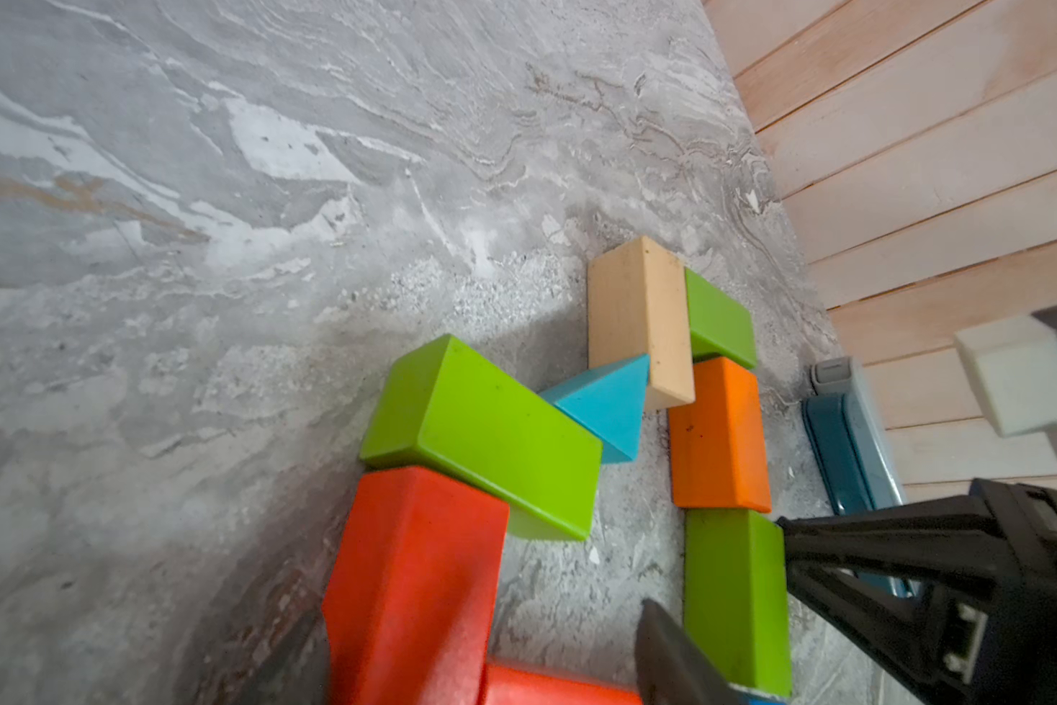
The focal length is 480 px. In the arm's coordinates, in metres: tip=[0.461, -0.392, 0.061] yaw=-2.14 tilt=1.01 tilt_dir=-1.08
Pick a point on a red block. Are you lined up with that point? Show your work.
Red block: at (418, 597)
Going straight down, the gripper lands at: (461, 619)
Error right in the picture: about -0.010 m
Error up in the picture: about 0.005 m
Picture right, in the arm's axes = (cos(yaw), sin(yaw)) = (cos(-2.14), sin(-2.14)) = (-0.539, -0.842)
Picture up, in the arm's axes = (-sin(yaw), cos(yaw)) = (0.842, -0.539)
Move = error right * picture right + error up * picture up = -0.010 * (-0.539, -0.842) + 0.005 * (0.842, -0.539) = (0.010, 0.006) m
New position = tip + move = (0.461, -0.392) + (0.010, 0.006) = (0.471, -0.386) m
Length of the move = sqrt(0.010^2 + 0.006^2) = 0.012 m
Lined up (within 0.02 m)? 0.012 < 0.02, so yes
